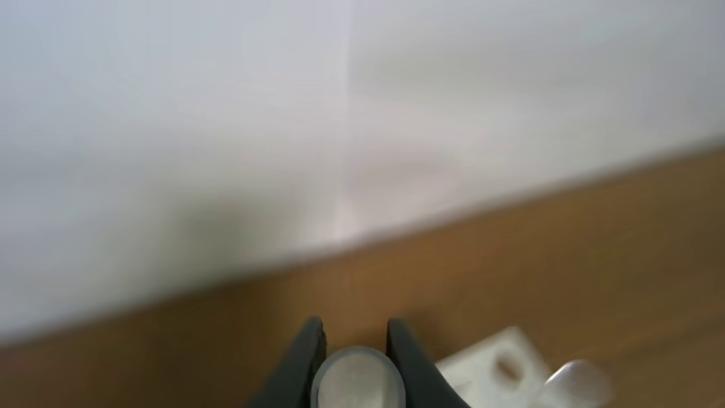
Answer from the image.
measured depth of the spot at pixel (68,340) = 27.2 cm.
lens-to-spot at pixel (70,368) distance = 25.8 cm.
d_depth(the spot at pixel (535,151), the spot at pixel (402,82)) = 11.3 cm.
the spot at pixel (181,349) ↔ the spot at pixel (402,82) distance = 24.9 cm.
